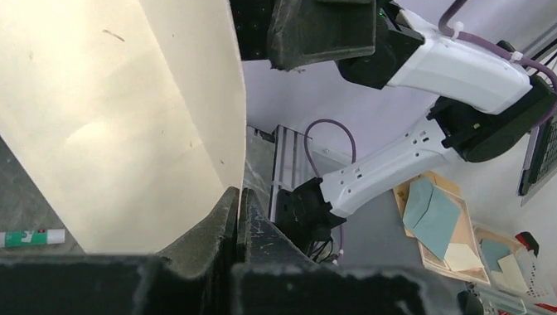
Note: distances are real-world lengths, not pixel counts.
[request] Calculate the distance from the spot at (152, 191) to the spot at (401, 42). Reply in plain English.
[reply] Best guess: 24.1 cm.
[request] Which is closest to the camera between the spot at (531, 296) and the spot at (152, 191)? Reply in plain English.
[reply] I'd say the spot at (152, 191).
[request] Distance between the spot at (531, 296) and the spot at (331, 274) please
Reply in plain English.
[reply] It comes to 178.2 cm.
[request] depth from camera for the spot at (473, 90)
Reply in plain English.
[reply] About 39.5 cm from the camera.
